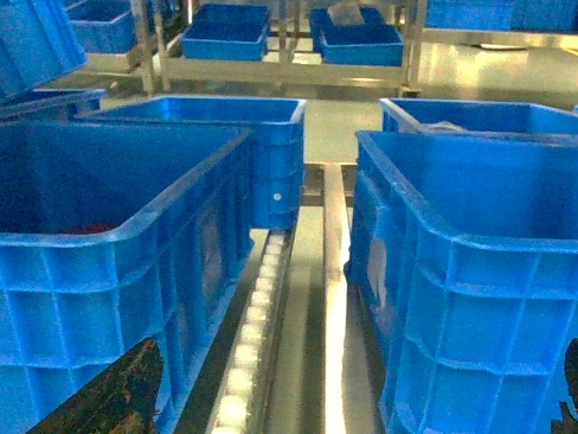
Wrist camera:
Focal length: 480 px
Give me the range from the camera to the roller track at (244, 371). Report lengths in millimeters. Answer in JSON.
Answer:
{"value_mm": 415}
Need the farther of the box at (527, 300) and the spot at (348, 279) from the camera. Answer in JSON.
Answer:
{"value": "spot at (348, 279)"}
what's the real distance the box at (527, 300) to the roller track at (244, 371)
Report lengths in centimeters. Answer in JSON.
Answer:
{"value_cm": 25.9}
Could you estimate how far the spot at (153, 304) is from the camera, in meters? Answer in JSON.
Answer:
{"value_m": 0.305}
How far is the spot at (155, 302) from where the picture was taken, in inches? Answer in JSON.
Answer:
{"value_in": 12.0}
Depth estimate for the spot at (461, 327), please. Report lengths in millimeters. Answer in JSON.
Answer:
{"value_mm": 247}
